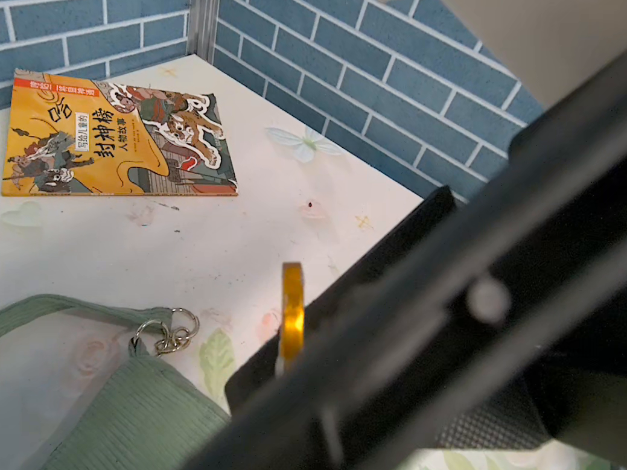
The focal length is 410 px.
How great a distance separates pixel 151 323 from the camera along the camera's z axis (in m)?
0.32

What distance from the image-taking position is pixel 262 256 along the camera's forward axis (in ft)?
1.34

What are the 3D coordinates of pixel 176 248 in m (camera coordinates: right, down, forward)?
(-0.133, 0.013, 0.384)

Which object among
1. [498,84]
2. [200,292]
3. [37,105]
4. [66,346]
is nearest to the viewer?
[66,346]

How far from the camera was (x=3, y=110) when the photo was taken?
437 mm

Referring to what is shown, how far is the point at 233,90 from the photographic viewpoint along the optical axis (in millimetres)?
611

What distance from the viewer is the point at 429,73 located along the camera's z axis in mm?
530

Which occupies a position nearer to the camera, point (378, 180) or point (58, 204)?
point (58, 204)

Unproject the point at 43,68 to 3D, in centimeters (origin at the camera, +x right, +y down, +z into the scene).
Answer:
(-33.3, -19.1, 48.8)

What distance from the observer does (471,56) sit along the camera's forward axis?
496mm

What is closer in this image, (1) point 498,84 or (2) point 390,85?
(1) point 498,84

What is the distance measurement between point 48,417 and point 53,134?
0.28 m

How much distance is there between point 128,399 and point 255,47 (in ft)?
1.77

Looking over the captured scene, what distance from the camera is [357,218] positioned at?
499 millimetres

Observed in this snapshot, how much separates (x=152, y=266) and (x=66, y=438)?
0.14 m

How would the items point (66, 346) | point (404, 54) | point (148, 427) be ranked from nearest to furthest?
point (148, 427) → point (66, 346) → point (404, 54)

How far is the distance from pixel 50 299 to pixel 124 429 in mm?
120

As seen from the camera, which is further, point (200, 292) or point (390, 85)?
point (390, 85)

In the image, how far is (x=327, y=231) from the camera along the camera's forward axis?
1.531ft

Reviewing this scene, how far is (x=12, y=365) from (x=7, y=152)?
0.698ft

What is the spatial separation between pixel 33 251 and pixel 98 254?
0.05 metres

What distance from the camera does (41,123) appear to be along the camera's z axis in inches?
16.40

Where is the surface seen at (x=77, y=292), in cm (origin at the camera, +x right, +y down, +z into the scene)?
(-19.5, 4.4, 32.4)
